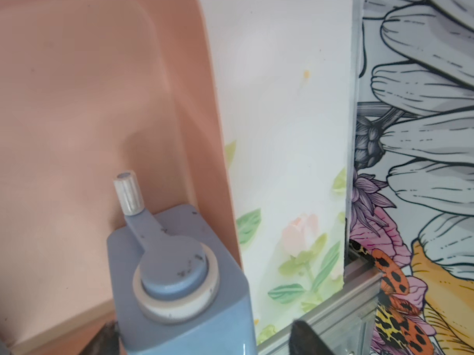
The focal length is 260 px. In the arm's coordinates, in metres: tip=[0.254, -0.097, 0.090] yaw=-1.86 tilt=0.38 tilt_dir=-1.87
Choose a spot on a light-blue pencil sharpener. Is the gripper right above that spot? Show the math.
Light-blue pencil sharpener: at (181, 296)
Spot straight below the gripper: (201, 317)
Offset right in the picture ≈ -0.005 m
Offset up in the picture ≈ 0.007 m
Picture right, in the arm's axes = (cos(yaw), sin(yaw)) = (cos(-1.86), sin(-1.86)) = (-0.285, -0.958)
Picture up, in the arm's axes = (-sin(yaw), cos(yaw)) = (0.958, -0.285)
Move = offset right · picture right + offset up · picture up = -0.005 · (-0.285, -0.958) + 0.007 · (0.958, -0.285) = (0.008, 0.003) m
New position = tip + move = (0.254, -0.097) + (0.008, 0.003) = (0.262, -0.094) m
Distance to move = √(0.008² + 0.003²) = 0.009 m
Lined up (within 0.02 m)? 0.009 < 0.02, so yes
